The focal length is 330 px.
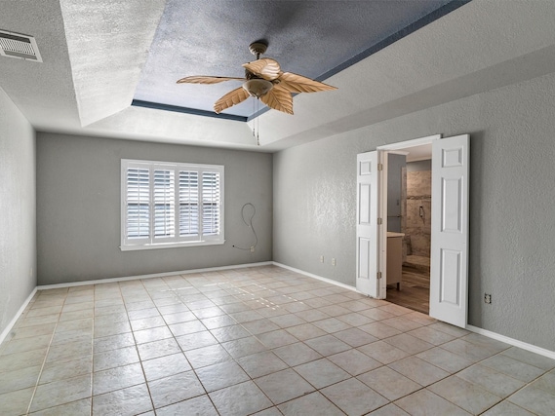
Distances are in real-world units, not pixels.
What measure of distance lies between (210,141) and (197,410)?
14.9 feet

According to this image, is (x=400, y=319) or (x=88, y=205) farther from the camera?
(x=88, y=205)

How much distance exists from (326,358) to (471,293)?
1.78m

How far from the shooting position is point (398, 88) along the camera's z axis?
342 cm

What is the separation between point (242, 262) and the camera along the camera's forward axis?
6.86 m

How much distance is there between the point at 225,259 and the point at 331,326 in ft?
11.4

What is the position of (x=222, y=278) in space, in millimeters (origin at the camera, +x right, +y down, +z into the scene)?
(-979, 1251, 5834)

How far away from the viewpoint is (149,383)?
2.43m

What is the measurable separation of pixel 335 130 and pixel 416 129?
129cm

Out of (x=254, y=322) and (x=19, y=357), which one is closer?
(x=19, y=357)

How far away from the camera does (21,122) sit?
13.1ft

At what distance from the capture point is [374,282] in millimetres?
4630

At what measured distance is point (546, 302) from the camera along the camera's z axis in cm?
295

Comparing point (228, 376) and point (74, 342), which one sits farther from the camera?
point (74, 342)

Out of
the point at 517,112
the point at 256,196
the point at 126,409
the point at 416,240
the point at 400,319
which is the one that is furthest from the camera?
the point at 416,240

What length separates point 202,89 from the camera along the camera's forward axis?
14.3ft

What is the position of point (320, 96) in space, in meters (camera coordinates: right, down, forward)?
(0.54, -1.40, 4.15)

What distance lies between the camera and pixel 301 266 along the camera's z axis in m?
6.24

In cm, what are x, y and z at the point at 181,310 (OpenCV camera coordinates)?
(-120, 128, 409)

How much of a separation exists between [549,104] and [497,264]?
1518mm

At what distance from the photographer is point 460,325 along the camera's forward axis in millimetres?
3528

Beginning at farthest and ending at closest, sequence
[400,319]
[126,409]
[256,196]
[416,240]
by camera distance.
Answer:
1. [416,240]
2. [256,196]
3. [400,319]
4. [126,409]

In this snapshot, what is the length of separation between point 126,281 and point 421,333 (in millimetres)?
4605
